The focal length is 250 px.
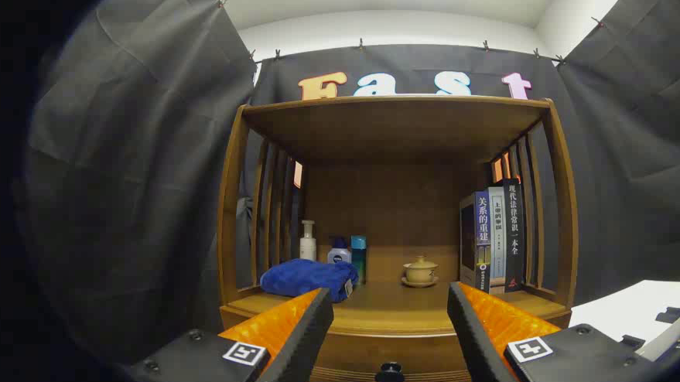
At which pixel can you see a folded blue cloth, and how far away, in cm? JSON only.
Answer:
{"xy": [309, 278], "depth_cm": 47.3}

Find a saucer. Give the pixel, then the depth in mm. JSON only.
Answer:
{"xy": [420, 284], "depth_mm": 550}

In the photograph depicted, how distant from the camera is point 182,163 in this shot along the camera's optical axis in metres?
0.958

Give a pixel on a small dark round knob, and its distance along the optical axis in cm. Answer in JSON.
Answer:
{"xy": [390, 374], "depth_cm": 26.8}

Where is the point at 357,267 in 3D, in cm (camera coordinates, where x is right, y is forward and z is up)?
(3.8, 63.0, -22.8)

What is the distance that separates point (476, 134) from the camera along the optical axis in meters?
0.492

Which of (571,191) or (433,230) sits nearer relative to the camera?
(571,191)

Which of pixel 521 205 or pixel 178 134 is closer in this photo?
pixel 521 205

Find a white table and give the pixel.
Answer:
(637, 312)

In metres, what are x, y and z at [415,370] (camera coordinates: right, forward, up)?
(0.091, 0.274, -0.309)

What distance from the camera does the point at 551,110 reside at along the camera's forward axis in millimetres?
321

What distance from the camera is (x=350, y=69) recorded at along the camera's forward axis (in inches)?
61.79

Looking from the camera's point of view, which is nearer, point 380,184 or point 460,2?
point 380,184

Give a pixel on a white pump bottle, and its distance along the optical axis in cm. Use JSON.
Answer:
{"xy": [308, 241], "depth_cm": 67.4}

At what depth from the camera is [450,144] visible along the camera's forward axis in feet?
1.835

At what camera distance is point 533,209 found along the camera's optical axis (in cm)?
39.9

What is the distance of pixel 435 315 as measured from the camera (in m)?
0.351

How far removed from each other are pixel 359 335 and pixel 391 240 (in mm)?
414

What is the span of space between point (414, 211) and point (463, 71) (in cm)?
138.5

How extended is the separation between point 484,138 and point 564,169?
24.0 centimetres

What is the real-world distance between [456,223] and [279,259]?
0.486m

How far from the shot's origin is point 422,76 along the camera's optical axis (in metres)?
1.451
